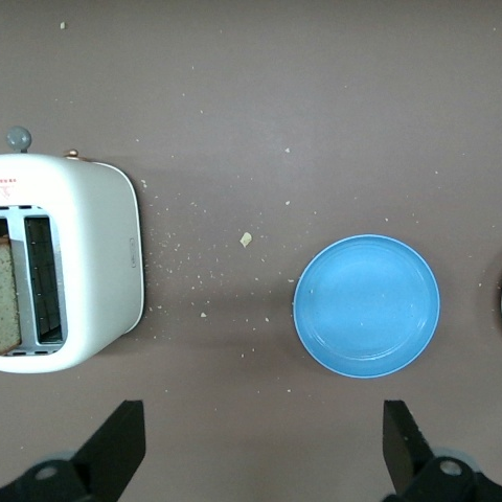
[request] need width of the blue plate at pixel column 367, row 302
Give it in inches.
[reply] Around 7.8 in across.
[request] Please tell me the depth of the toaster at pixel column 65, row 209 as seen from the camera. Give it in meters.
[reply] Somewhere near 0.389 m.
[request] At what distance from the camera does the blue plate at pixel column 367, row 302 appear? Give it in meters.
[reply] Somewhere near 0.564 m.
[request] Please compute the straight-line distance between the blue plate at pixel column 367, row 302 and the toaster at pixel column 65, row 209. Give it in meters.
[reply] My estimate is 0.384 m.
